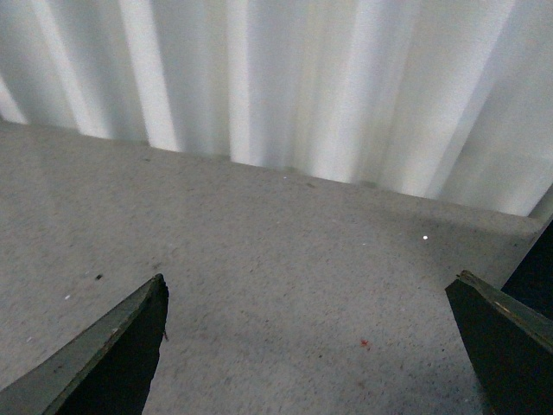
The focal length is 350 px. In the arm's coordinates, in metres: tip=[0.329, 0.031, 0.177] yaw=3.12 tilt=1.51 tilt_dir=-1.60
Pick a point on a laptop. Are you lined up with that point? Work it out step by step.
Laptop: pixel (536, 277)
Spot straight below the gripper: below the image
Error right in the image ≈ 0.239 m
Error up in the image ≈ 0.152 m
Image right, in the arm's axes = (cos(yaw), sin(yaw)) = (cos(3.12), sin(3.12)) = (-1.000, 0.022)
Image up, in the arm's axes = (-sin(yaw), cos(yaw)) = (-0.022, -1.000)
Move = error right · image right + error up · image up = 0.239 · (-1.000, 0.022) + 0.152 · (-0.022, -1.000) = (-0.242, -0.147) m
Target = tip + move = (0.329, 0.031) + (-0.242, -0.147) = (0.087, -0.116) m
Distance to move = √((-0.242)² + (-0.147)²) = 0.283 m
Lined up (within 0.02 m)? 0.283 ≥ 0.02, so no
